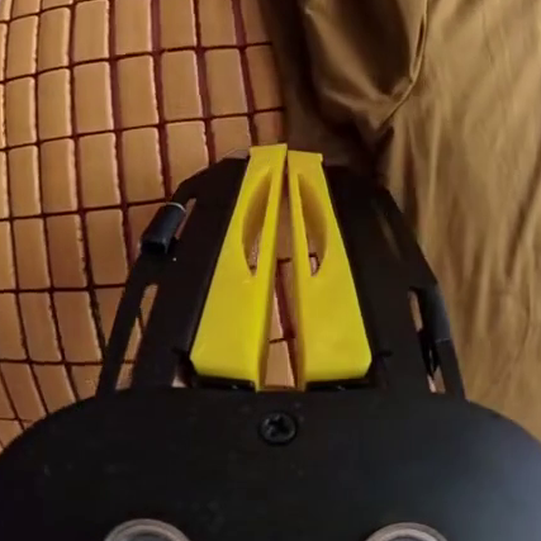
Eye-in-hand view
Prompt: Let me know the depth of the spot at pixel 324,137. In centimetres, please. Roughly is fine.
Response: 18

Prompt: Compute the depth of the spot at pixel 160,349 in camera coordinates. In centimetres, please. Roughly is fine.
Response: 7

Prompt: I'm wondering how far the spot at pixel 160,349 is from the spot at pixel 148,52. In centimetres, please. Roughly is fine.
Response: 17

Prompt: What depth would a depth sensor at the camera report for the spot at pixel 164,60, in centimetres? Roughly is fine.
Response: 17

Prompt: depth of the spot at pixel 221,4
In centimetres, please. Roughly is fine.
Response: 16

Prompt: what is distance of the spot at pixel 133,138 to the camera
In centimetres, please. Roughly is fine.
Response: 17

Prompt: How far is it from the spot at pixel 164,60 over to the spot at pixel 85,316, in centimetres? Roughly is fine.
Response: 15

